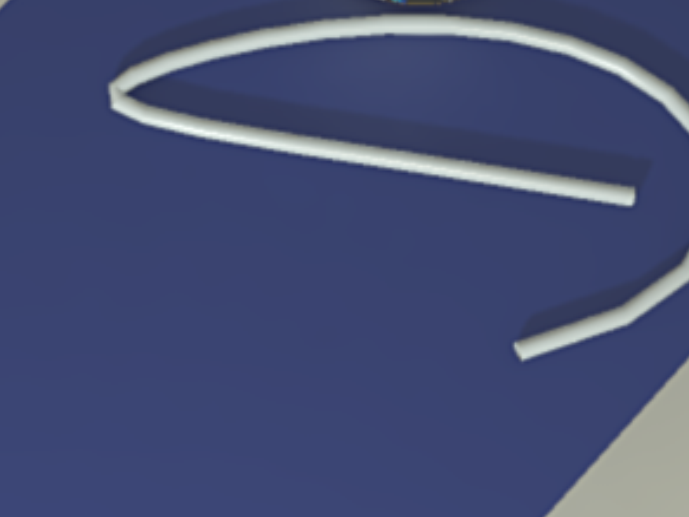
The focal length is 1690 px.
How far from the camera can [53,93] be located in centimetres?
51.8

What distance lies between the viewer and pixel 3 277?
19.98 inches

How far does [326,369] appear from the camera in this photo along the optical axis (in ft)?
1.650

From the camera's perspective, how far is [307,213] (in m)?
0.512

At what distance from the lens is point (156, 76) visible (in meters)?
0.519

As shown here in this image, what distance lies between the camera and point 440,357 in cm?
50.4

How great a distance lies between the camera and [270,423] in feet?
1.640

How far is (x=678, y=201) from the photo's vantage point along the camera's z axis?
0.513m
